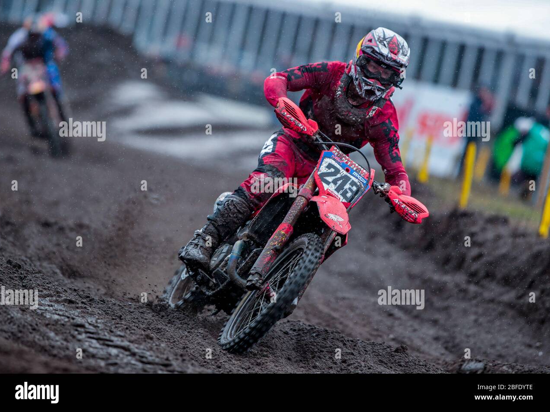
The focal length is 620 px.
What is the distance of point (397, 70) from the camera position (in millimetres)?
5111

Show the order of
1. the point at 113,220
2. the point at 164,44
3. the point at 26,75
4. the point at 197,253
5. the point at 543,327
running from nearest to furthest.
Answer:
the point at 197,253, the point at 543,327, the point at 113,220, the point at 26,75, the point at 164,44

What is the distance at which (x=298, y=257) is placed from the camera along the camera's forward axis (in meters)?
4.59

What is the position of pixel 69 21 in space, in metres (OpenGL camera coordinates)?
(-7.13, 6.40, -21.47)

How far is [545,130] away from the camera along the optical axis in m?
11.9

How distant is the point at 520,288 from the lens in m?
7.31

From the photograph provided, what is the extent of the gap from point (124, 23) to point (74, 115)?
4888mm

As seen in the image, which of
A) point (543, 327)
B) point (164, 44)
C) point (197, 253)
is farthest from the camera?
point (164, 44)

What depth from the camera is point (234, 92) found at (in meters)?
19.6

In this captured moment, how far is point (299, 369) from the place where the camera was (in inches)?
184

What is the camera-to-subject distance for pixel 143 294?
596 cm

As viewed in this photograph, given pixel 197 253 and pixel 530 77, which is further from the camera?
pixel 530 77

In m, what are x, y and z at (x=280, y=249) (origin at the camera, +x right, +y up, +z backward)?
(0.04, -0.33, -4.65)

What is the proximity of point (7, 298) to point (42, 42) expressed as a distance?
8120 mm

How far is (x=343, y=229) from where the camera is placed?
14.4 feet

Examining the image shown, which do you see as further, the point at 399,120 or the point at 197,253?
the point at 399,120

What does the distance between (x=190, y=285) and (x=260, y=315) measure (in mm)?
1618

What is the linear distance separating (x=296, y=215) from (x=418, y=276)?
455cm

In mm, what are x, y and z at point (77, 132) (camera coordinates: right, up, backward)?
(-4439, 1639, -13859)

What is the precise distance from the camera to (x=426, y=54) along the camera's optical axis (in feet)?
50.4

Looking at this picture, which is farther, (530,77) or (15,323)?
(530,77)

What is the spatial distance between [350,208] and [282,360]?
51.3 inches
